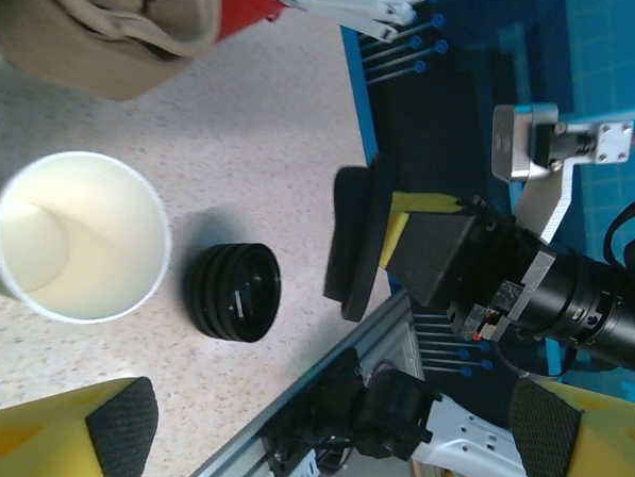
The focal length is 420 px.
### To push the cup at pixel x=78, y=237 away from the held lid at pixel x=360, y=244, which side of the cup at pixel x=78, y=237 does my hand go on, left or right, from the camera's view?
right

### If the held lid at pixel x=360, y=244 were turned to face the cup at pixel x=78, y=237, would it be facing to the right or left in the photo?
left

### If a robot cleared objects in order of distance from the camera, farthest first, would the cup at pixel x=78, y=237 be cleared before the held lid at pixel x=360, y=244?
yes

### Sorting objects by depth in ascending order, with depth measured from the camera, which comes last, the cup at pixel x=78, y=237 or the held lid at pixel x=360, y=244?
the cup

